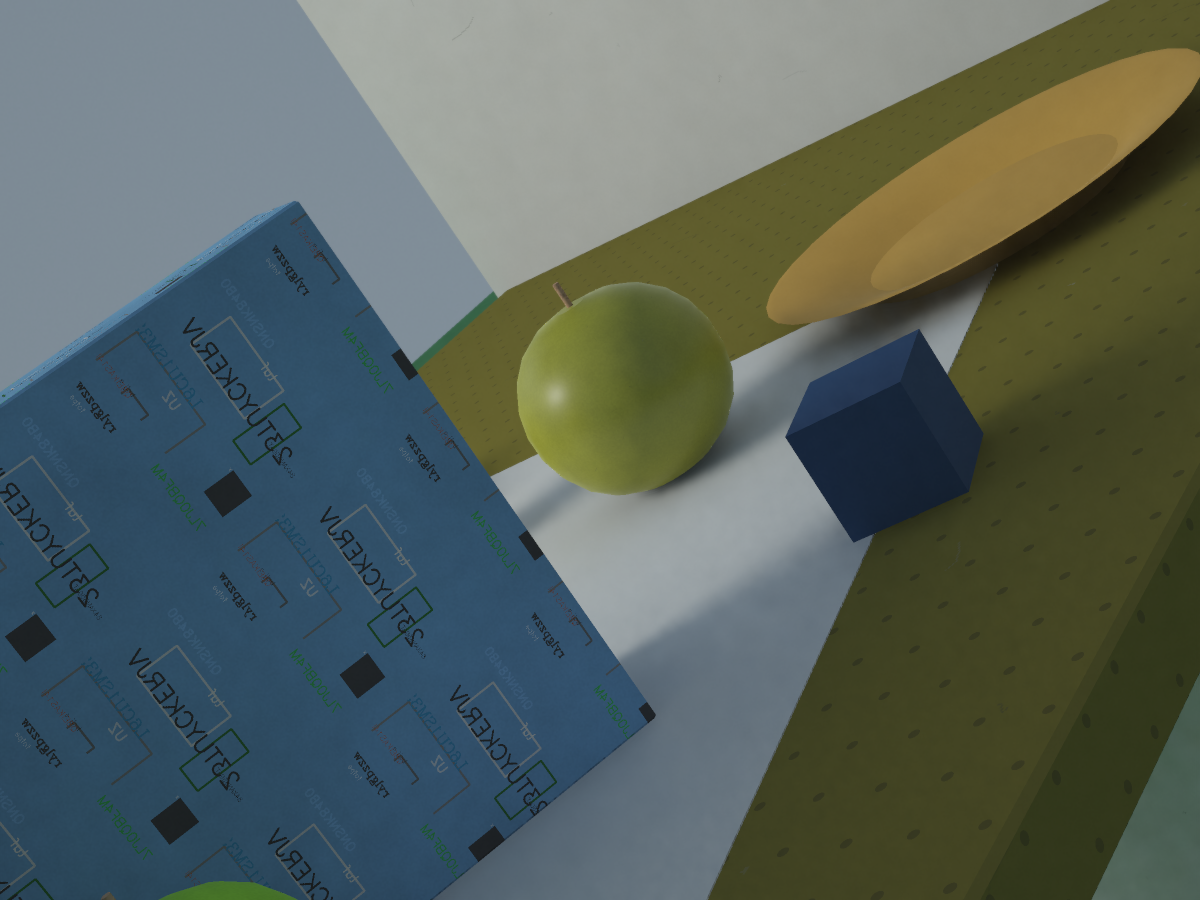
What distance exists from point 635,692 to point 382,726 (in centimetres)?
7.2

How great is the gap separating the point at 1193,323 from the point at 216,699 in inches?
11.68

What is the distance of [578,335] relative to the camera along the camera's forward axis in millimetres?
693

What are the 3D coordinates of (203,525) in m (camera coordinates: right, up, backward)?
(-0.102, -0.019, -0.492)

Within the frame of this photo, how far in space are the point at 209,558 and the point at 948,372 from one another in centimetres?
27.3

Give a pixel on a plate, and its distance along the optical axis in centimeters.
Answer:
(986,190), 80.8 centimeters

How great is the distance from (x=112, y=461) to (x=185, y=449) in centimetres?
1.8

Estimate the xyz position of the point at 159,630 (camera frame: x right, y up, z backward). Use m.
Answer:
(-0.113, -0.046, -0.489)

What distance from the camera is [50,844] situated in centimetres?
48.3

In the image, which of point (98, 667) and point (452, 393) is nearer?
point (98, 667)

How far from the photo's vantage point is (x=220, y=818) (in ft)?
1.63

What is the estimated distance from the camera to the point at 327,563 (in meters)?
0.50

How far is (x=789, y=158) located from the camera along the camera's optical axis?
1.17 metres

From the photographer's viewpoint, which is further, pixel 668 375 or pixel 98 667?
pixel 668 375

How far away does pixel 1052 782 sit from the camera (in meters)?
0.40

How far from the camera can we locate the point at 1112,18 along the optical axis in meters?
0.98

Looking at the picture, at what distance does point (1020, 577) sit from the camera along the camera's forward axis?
47.9cm
